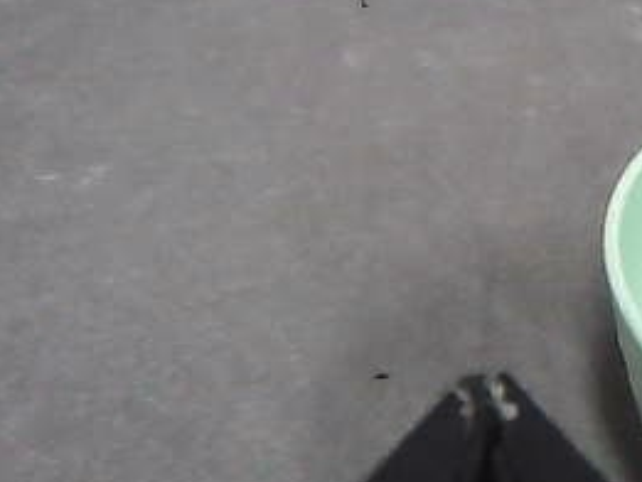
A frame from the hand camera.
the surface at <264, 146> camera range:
42.1 centimetres.
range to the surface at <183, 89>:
46.6 centimetres.
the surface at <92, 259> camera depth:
37.9 centimetres.
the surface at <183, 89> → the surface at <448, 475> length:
37.8 centimetres.
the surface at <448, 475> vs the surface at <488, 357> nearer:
The surface at <448, 475>.
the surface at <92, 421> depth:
31.8 centimetres.
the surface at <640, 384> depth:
21.5 centimetres.
